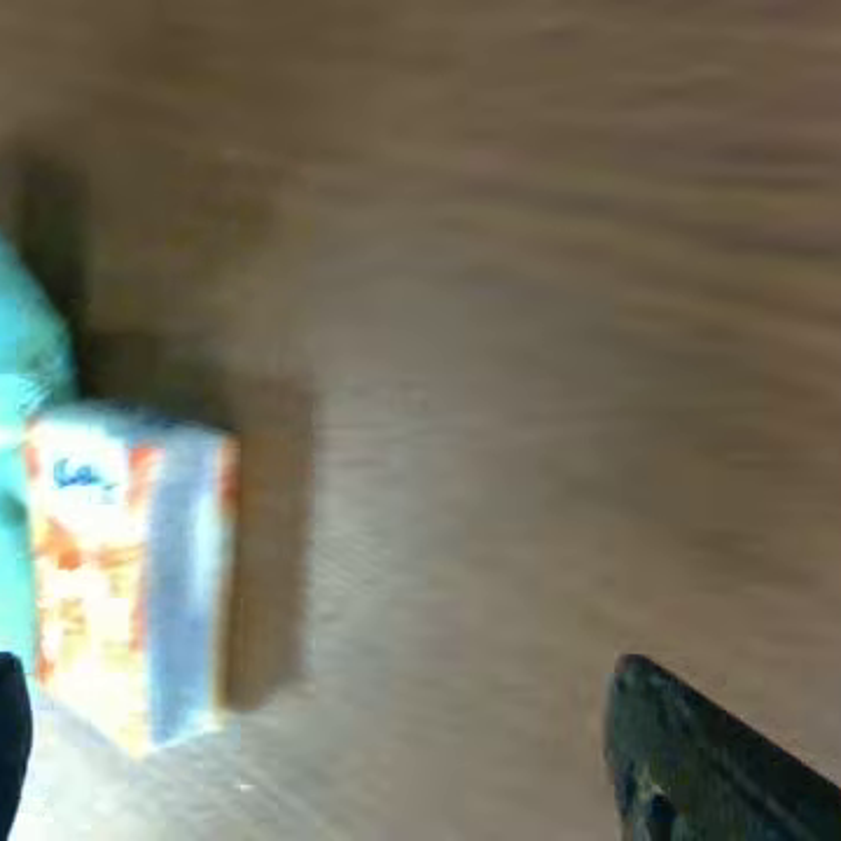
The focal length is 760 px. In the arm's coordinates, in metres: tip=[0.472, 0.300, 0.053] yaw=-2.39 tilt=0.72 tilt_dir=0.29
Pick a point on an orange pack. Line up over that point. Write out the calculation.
Orange pack: pixel (129, 596)
Going straight down, the gripper lands at: (500, 576)
Offset right in the picture ≈ -0.074 m
Offset up in the picture ≈ -0.015 m
Picture right, in the arm's axes = (cos(yaw), sin(yaw)) = (cos(-2.39), sin(-2.39)) = (-0.731, -0.683)
Picture up, in the arm's axes = (-sin(yaw), cos(yaw)) = (0.683, -0.731)
Move = offset right × picture right + offset up × picture up = -0.074 × (-0.731, -0.683) + (-0.015) × (0.683, -0.731) = (0.044, 0.062) m
Target = tip + move = (0.472, 0.300) + (0.044, 0.062) = (0.516, 0.362) m
Distance to move = √(0.044² + 0.062²) = 0.076 m
Lined up to begin with (within 0.02 m)? 0.076 ≥ 0.02, so no
